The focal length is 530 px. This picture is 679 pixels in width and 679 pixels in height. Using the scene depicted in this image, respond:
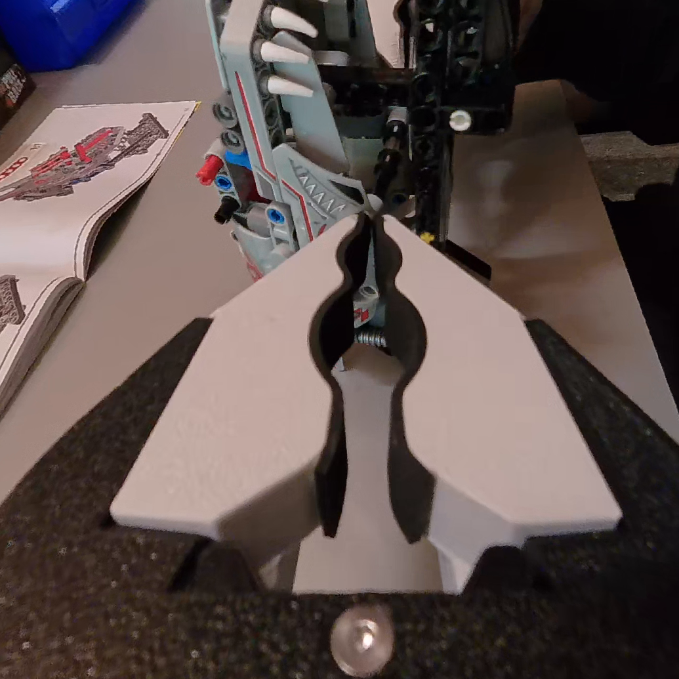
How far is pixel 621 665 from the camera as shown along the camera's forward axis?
51mm

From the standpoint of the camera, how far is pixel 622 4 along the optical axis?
0.26m

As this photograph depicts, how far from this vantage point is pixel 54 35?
1.470ft

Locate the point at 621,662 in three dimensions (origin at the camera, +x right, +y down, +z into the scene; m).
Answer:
(0.026, 0.029, 0.051)

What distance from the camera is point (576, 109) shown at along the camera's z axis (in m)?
0.35

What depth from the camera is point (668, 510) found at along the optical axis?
66 mm

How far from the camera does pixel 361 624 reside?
0.184 ft

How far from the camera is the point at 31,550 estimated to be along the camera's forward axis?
67 mm

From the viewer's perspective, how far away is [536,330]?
9.3 centimetres

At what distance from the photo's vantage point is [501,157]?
12.38 inches
